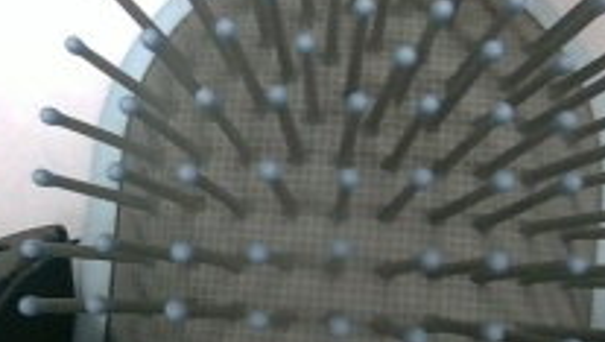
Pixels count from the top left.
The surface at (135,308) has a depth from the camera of 0.083 m.
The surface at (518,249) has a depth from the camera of 0.089 m.
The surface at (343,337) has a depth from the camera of 0.086 m.
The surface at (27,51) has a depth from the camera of 0.124 m.
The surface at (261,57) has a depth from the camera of 0.101 m.
